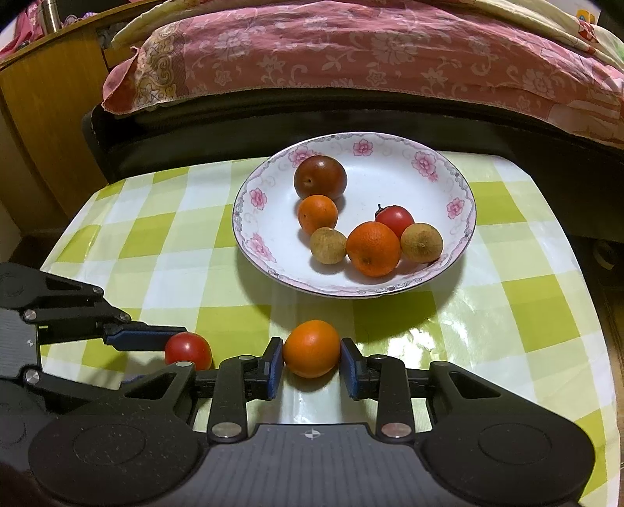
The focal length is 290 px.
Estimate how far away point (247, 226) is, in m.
0.206
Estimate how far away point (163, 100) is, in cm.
26.0
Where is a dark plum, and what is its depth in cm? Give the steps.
Pixel: (319, 176)
Opposite edges: (294, 175), (347, 179)
Size in the image = sqrt((347 - 294)^2 + (179 - 175)^2) = 53 px
True size ≈ 4.1 cm
Depth = focal length * true size / size in the image = 290 * 4.1 / 53 = 22.4 cm
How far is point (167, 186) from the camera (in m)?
0.291
